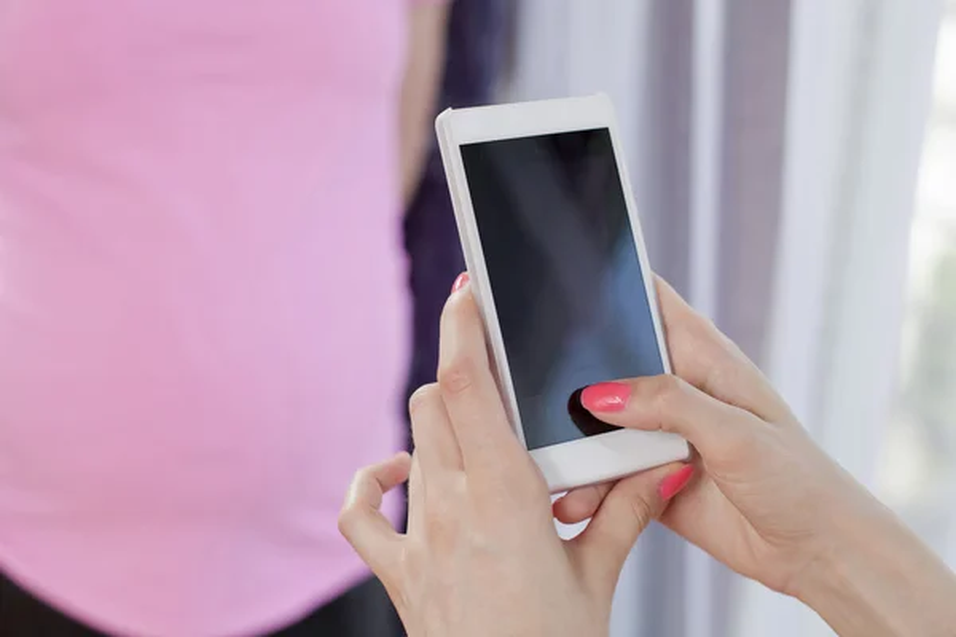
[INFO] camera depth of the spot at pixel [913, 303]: 65.3 cm.
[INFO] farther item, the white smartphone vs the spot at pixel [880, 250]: The spot at pixel [880, 250].
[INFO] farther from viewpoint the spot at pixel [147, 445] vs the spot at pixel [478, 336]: The spot at pixel [147, 445].
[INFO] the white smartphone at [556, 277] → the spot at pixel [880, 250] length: 20.2 cm.
